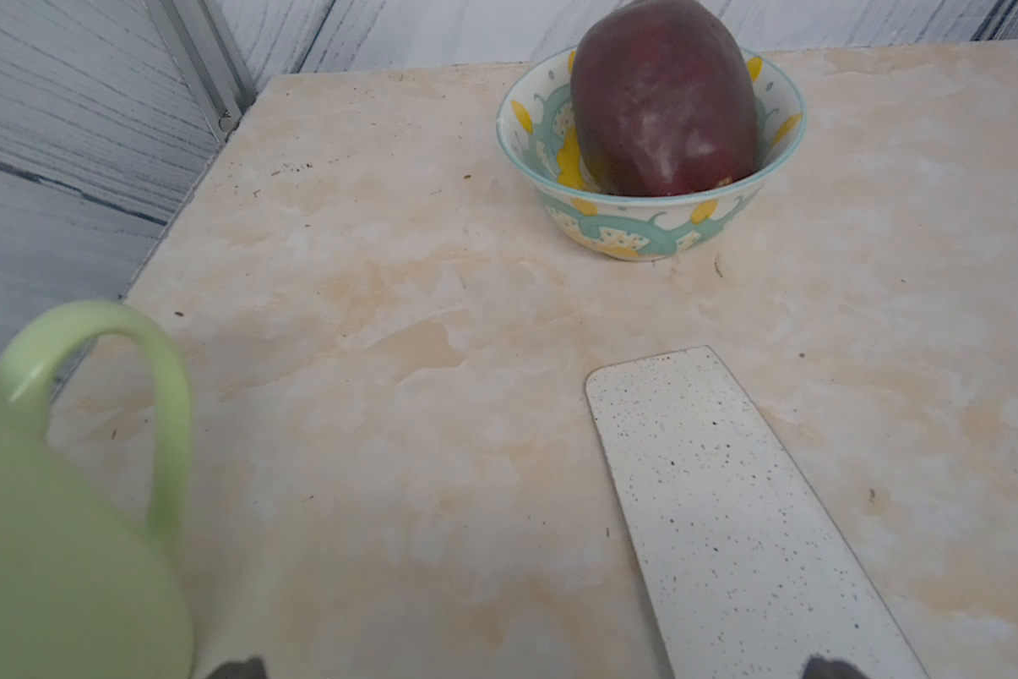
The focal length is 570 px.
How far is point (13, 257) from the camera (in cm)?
28.1
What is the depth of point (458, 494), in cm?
18.8
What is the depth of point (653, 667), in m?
0.154
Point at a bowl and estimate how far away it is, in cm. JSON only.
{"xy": [628, 227], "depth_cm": 21.3}
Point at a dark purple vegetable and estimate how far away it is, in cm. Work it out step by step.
Pixel: (667, 128)
Opposite edges: (575, 112), (750, 79)
Size in pixels = √((750 - 575)² + (112 - 79)²) = 178 px
Actual size ≈ 6.4 cm
Distance = focal length × actual size / size in pixels = 570 × 6.4 / 178 = 20.5 cm
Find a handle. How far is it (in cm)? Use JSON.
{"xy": [25, 372], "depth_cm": 11.4}
